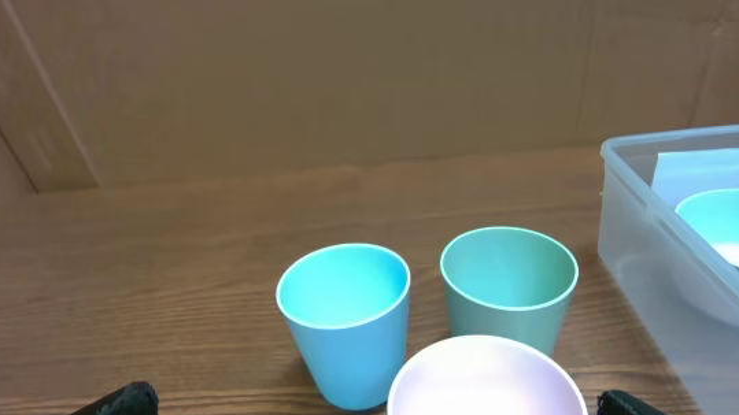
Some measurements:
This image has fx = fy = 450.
(1) As the wrist camera sees it, which direction, left or right, takes the gripper away from contact with the green cup located at (510,271)?
Solution: left
(2) Measuring horizontal pixel position from the image's left edge, is the blue cup located at (343,286) farther from that edge than the green cup located at (510,271)?
Solution: no
(3) If we keep only the pixel columns to the right of the blue cup located at (343,286)'s center, is the pink cup located at (486,404)'s center kept?
Solution: yes
